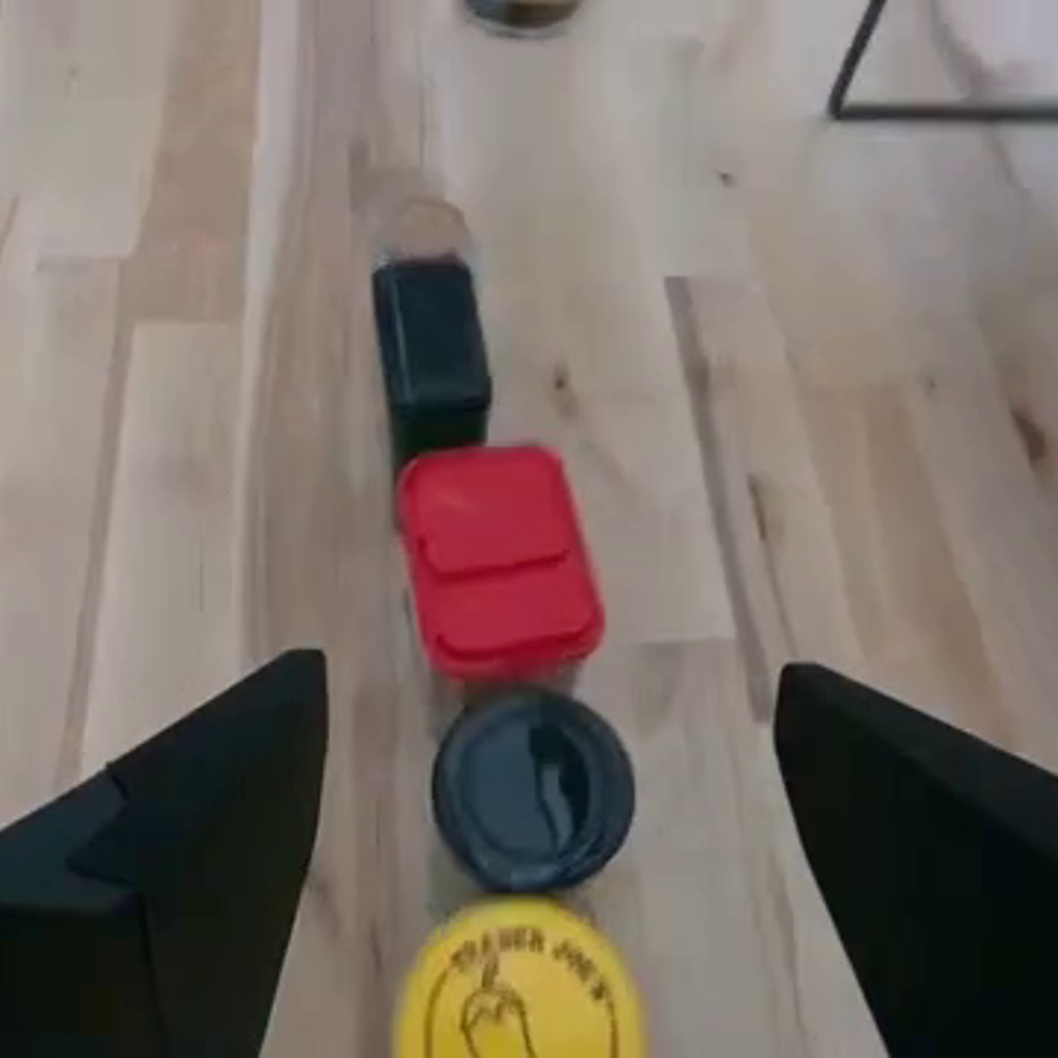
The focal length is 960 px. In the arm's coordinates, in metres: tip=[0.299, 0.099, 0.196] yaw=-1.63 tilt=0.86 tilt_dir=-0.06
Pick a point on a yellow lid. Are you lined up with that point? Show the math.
Yellow lid: pixel (518, 985)
Where the gripper would land if lowered vertically: (522, 856)
Gap right in the picture ≈ -0.002 m
Gap up in the picture ≈ -0.024 m
Picture right, in the arm's axes = (cos(yaw), sin(yaw)) = (cos(-1.63), sin(-1.63)) = (-0.059, -0.998)
Picture up, in the arm's axes = (-sin(yaw), cos(yaw)) = (0.998, -0.059)
Move = gap right × picture right + gap up × picture up = -0.002 × (-0.059, -0.998) + (-0.024) × (0.998, -0.059) = (-0.024, 0.003) m
New position = tip + move = (0.299, 0.099) + (-0.024, 0.003) = (0.275, 0.102) m
Distance to move = √((-0.024)² + 0.003²) = 0.024 m
Lined up (within 0.02 m)? 0.024 ≥ 0.02, so no
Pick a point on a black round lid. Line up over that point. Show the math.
Black round lid: pixel (533, 774)
Where the gripper would land if lowered vertically: (522, 856)
Gap right in the picture ≈ 0.003 m
Gap up in the picture ≈ 0.017 m
Picture right, in the arm's axes = (cos(yaw), sin(yaw)) = (cos(-1.63), sin(-1.63)) = (-0.059, -0.998)
Picture up, in the arm's axes = (-sin(yaw), cos(yaw)) = (0.998, -0.059)
Move = gap right × picture right + gap up × picture up = 0.003 × (-0.059, -0.998) + 0.017 × (0.998, -0.059) = (0.017, -0.004) m
New position = tip + move = (0.299, 0.099) + (0.017, -0.004) = (0.316, 0.095) m
Distance to move = √(0.017² + (-0.004)²) = 0.017 m
Lined up to begin with (within 0.02 m)? 0.017 < 0.02, so yes
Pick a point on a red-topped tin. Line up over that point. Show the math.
Red-topped tin: pixel (506, 601)
Where the gripper would land if lowered vertically: (522, 856)
Gap right in the picture ≈ -0.001 m
Gap up in the picture ≈ 0.069 m
Picture right, in the arm's axes = (cos(yaw), sin(yaw)) = (cos(-1.63), sin(-1.63)) = (-0.059, -0.998)
Picture up, in the arm's axes = (-sin(yaw), cos(yaw)) = (0.998, -0.059)
Move = gap right × picture right + gap up × picture up = -0.001 × (-0.059, -0.998) + 0.069 × (0.998, -0.059) = (0.069, -0.003) m
New position = tip + move = (0.299, 0.099) + (0.069, -0.003) = (0.368, 0.096) m
Distance to move = √(0.069² + (-0.003)²) = 0.069 m
Lined up to begin with (within 0.02 m)? 0.069 ≥ 0.02, so no
